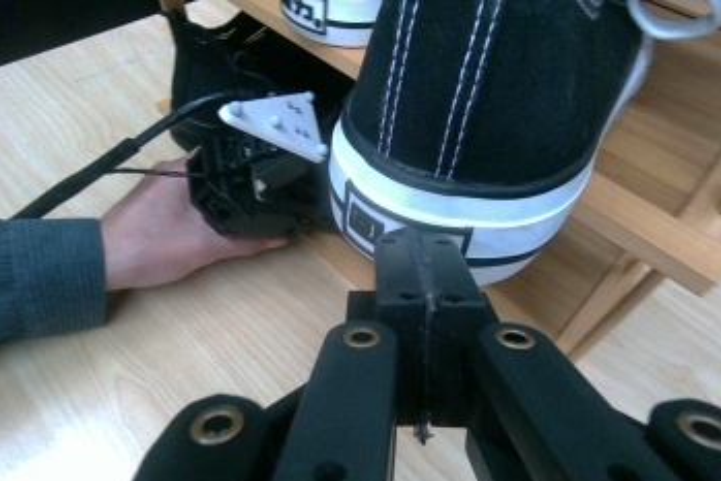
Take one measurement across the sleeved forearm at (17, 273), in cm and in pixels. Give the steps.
True size ≈ 7.3 cm
Opposite edges: (17, 221), (17, 337)
Size in pixels = 337 - 221 = 116 px
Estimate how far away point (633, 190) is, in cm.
18.3
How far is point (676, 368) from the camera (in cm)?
34.0
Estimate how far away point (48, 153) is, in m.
0.432
